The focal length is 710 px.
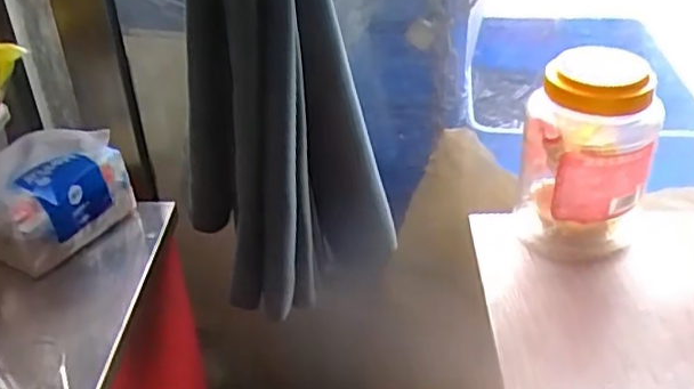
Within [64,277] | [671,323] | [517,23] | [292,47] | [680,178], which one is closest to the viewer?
[671,323]

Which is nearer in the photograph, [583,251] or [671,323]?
[671,323]

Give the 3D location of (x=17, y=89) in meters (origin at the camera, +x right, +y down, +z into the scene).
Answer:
(-0.389, -0.124, 0.842)

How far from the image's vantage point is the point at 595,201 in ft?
2.001

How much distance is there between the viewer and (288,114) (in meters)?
0.687

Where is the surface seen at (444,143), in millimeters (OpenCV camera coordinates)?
(140, -74, 1027)

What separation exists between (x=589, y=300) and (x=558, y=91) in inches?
7.03

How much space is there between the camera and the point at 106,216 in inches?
31.96

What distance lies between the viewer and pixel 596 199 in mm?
608

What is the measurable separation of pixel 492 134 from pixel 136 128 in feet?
1.937

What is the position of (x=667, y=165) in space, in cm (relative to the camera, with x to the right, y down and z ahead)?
(51.4, -4.6, 114.7)

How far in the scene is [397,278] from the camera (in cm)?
121.0

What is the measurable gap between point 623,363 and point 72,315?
51.1cm

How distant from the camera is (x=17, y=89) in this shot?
0.842 meters

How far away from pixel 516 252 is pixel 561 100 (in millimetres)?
148

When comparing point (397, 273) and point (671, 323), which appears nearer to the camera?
point (671, 323)

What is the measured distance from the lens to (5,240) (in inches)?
29.99

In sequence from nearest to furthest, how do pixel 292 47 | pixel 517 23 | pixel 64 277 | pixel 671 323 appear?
pixel 671 323 → pixel 292 47 → pixel 64 277 → pixel 517 23

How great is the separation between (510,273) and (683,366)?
0.160m

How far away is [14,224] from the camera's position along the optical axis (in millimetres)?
720

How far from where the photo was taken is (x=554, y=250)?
655 millimetres

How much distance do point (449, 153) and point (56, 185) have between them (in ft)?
1.762

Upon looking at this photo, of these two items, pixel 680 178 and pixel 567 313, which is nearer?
pixel 567 313
